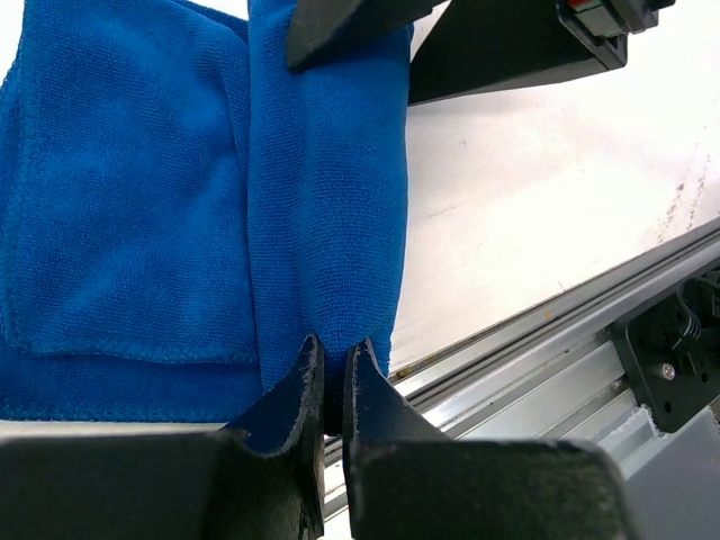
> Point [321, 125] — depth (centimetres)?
Approximately 14.8 cm
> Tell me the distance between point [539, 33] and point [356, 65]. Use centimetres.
Approximately 6.6 cm
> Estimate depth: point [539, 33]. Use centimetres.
Approximately 15.2 cm
